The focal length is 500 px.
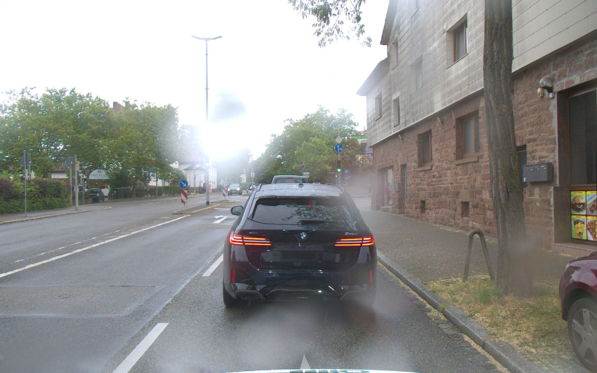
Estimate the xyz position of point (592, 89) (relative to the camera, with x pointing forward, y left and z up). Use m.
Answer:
(9.18, -5.28, 1.64)

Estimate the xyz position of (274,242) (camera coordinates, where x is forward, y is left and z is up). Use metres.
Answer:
(5.39, 0.31, -0.61)

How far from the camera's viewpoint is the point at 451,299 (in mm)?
6135

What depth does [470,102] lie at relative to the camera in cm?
1415

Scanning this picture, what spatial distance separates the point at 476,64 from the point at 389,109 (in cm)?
923

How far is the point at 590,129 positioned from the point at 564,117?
580 mm

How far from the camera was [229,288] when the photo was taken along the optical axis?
17.6 ft

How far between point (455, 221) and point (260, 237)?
10860 millimetres

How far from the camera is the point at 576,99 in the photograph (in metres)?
9.77

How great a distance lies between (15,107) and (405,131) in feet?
157

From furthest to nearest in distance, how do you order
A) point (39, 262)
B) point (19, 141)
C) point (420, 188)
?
point (19, 141)
point (420, 188)
point (39, 262)

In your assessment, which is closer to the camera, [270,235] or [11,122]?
[270,235]

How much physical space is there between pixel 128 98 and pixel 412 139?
43889 mm

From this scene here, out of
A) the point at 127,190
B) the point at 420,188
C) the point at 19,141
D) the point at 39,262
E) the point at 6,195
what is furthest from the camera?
the point at 127,190

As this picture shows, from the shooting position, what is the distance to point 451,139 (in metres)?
15.6

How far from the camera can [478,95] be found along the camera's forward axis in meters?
13.6

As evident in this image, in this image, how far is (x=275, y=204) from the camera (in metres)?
5.56

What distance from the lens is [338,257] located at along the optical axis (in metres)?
5.52

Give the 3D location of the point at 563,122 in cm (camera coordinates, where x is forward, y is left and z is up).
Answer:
(982, -510, 113)

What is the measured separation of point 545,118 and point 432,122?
7.15 metres

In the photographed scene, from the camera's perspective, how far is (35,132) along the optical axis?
50124 millimetres

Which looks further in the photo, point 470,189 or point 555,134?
point 470,189

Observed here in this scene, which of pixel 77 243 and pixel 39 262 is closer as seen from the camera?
pixel 39 262
